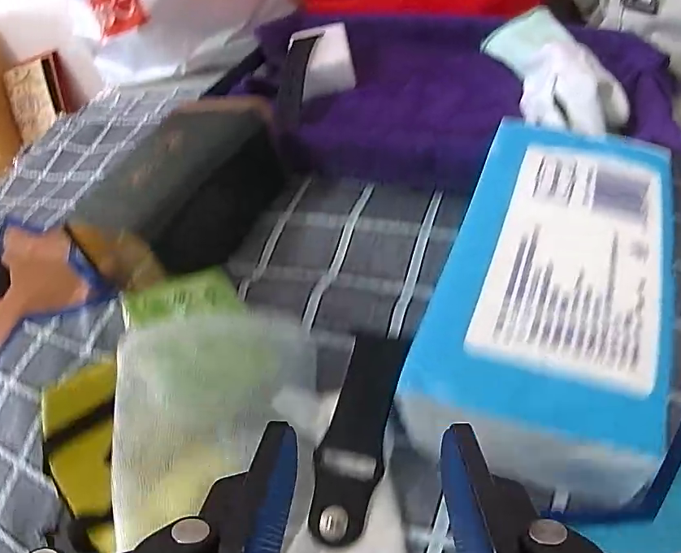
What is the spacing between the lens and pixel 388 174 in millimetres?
291

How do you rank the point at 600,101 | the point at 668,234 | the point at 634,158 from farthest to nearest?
1. the point at 600,101
2. the point at 634,158
3. the point at 668,234

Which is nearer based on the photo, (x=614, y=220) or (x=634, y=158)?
(x=614, y=220)

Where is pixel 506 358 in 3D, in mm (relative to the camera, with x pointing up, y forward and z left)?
(-25, 148, -52)

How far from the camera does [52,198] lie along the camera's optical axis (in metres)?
0.39

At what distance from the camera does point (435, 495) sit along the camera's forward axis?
17.5 centimetres

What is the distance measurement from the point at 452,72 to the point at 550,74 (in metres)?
0.10

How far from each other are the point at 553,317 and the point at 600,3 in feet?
1.18

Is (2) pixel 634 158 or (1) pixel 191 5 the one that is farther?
(1) pixel 191 5

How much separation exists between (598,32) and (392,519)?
1.295 ft

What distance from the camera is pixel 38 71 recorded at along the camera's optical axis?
0.73 metres

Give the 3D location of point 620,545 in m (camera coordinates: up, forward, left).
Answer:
(-0.098, 0.143, -0.102)

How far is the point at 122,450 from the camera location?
16.7 centimetres

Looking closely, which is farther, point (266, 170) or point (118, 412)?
point (266, 170)

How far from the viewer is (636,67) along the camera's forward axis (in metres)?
0.30

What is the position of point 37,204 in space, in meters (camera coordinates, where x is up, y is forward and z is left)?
(0.069, 0.388, 0.272)

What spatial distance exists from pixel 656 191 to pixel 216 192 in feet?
0.71

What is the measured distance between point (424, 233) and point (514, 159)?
0.07 metres

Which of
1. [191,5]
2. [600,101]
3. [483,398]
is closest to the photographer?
[483,398]

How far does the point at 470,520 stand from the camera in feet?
0.27

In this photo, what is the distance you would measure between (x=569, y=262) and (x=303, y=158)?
191 mm

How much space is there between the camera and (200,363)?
190mm

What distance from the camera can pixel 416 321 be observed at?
232 mm
